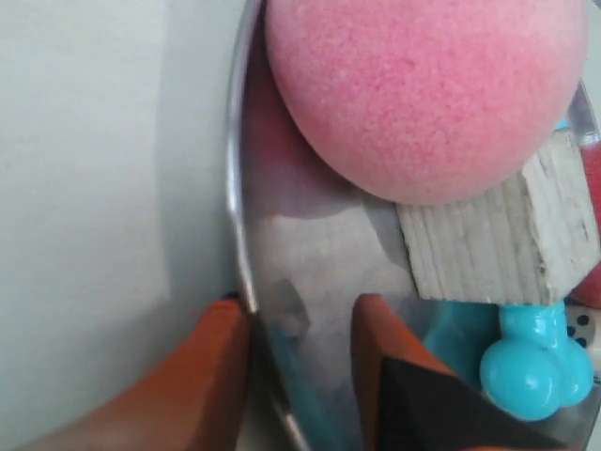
**Looking at this photo, would you say the spot at pixel (x=468, y=77) is nearer to the camera than the spot at pixel (x=175, y=149)? (yes/no)**
Yes

**If I'm looking through this camera, how far away is the pink ball @ (x=423, y=94)? (in cm) Round it. Just the number.**
9

**From the camera, how far is the spot at pixel (x=443, y=38)? (in cm) Round it. Just the number.**
9

**What's the camera's distance to the spot at pixel (x=67, y=139)? (in cm) Round it. Just the number.**
10

**how far away is the spot at pixel (x=96, y=194) from the camera in this shot
(in cm) Round it. Just the number.**
10

**what is distance of the spot at pixel (x=217, y=303) to the camera
(in cm) Round it. Just the number.**
11

**how far away is the spot at pixel (x=73, y=271) from the camera in this shot
(in cm) Round it. Just the number.**
9

